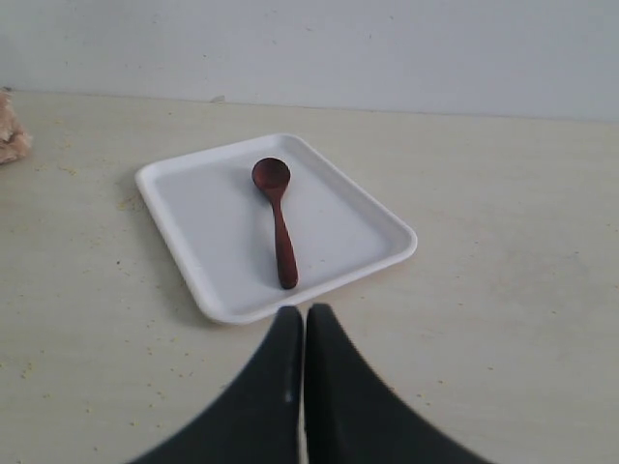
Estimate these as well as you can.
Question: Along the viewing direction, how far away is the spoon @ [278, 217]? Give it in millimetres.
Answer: 443 millimetres

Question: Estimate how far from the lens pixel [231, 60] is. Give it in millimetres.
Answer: 649 millimetres

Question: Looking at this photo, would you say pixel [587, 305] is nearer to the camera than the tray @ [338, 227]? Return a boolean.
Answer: true

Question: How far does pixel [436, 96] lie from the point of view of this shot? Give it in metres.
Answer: 0.645 metres

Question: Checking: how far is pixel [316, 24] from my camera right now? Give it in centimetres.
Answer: 60.7 centimetres

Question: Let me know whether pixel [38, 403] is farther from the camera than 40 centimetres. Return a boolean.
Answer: false

